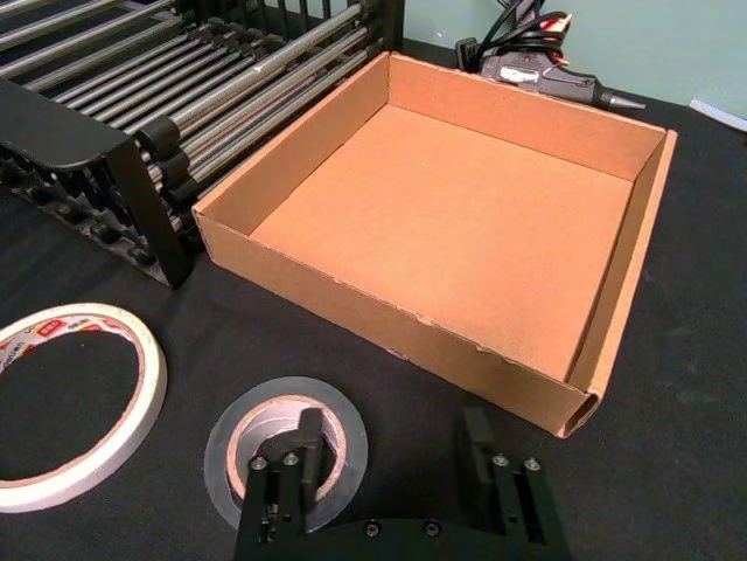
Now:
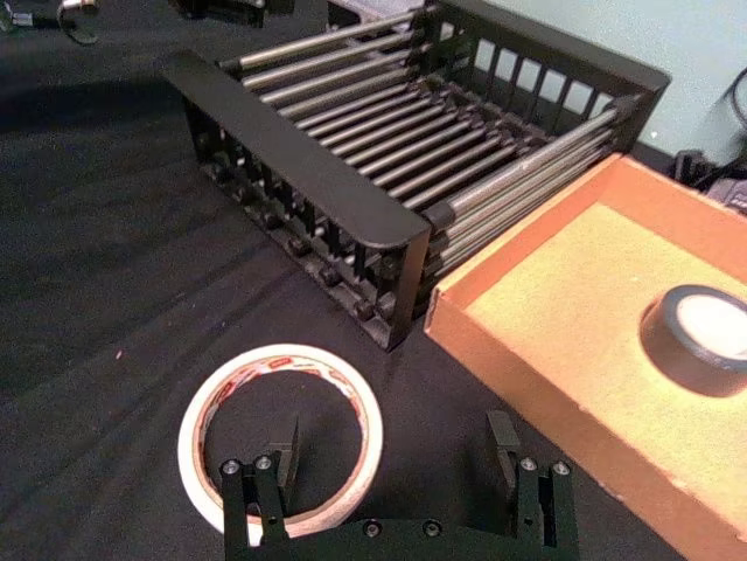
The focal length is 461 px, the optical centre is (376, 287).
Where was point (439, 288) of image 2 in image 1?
[195, 208]
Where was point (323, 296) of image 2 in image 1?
[106, 255]
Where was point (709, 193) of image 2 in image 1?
[481, 73]
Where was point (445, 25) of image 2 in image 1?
out of view
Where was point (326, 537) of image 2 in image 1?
on the gripper
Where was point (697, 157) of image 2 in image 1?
[470, 43]
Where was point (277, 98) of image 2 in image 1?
[19, 68]
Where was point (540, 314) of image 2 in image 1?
[330, 217]
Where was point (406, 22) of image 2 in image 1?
out of view
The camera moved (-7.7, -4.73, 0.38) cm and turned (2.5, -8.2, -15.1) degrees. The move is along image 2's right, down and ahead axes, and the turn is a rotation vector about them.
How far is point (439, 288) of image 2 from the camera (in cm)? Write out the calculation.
Match in image 1: (195, 208)
Lens distortion: small
With the camera's turn undone = (195, 208) rotated by (-2.5, 8.2, 15.1) degrees = (290, 197)
Shift in x = 290 - 439 = -149 px
Pixels from centre = 290 - 376 = -86 px
Depth = (focal length · move right - pixels from centre · move ahead) / shift = (461 · (-7.7) - (-86) · 0.38) / (-149) = (-3549.7 - (-32.68)) / (-149) = -3517.02 / (-149) = 23.6 cm
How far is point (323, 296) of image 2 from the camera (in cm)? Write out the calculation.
Match in image 1: (106, 255)
Lens distortion: small
With the camera's turn undone = (106, 255) rotated by (-2.5, 8.2, 15.1) degrees = (202, 220)
Shift in x = 202 - 323 = -121 px
Pixels from centre = 202 - 376 = -174 px
Depth = (focal length · move right - pixels from centre · move ahead) / shift = (461 · (-7.7) - (-174) · 0.38) / (-121) = (-3549.7 - (-66.12)) / (-121) = -3483.58 / (-121) = 28.8 cm
